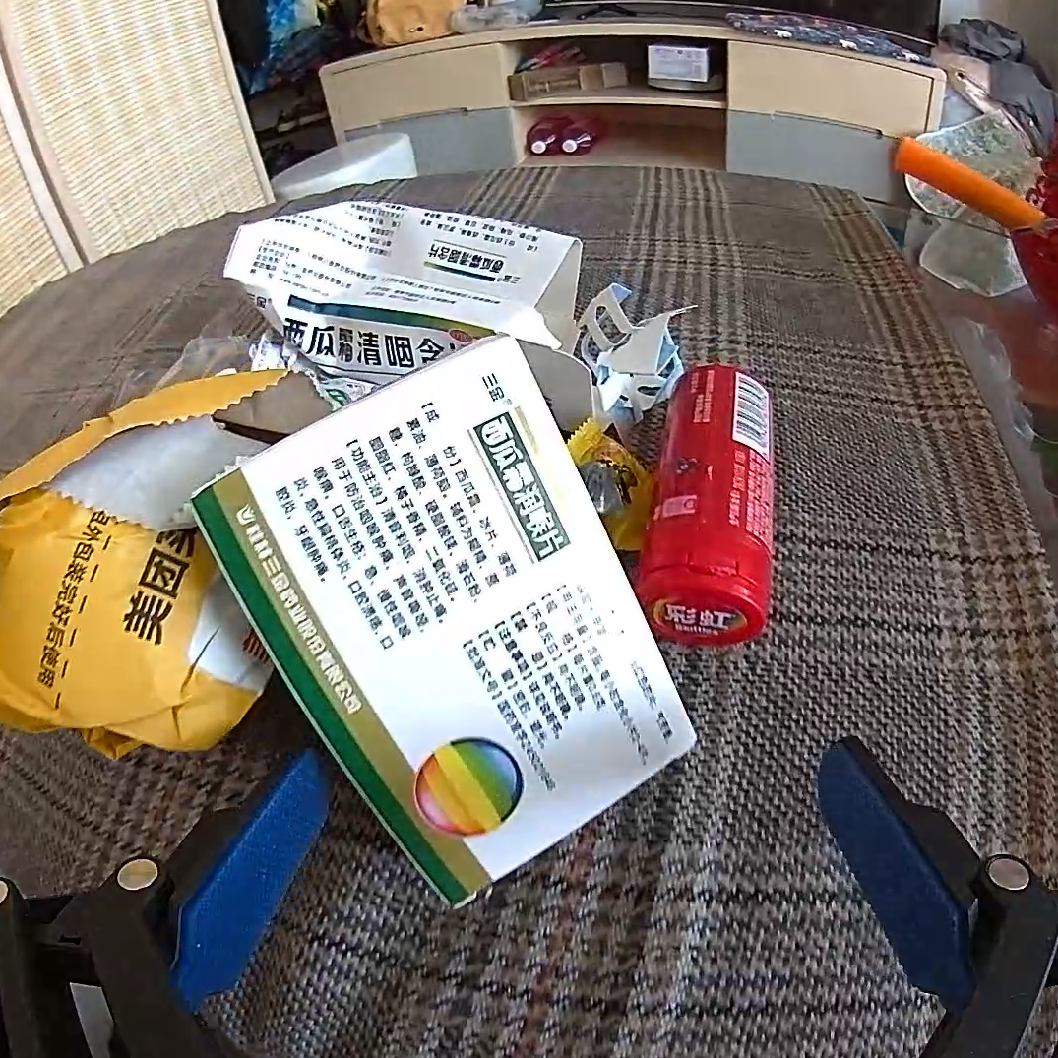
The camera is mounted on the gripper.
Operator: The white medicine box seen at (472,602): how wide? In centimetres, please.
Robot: 6.6 centimetres.
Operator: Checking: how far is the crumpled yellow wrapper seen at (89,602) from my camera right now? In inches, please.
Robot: 3.7 inches.
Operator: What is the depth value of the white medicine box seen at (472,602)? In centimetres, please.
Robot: 10.7 centimetres.
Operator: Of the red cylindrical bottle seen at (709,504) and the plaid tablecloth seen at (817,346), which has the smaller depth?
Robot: The red cylindrical bottle.
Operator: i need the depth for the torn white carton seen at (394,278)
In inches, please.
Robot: 8.2 inches.
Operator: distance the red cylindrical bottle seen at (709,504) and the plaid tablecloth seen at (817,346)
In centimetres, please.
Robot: 13.6 centimetres.
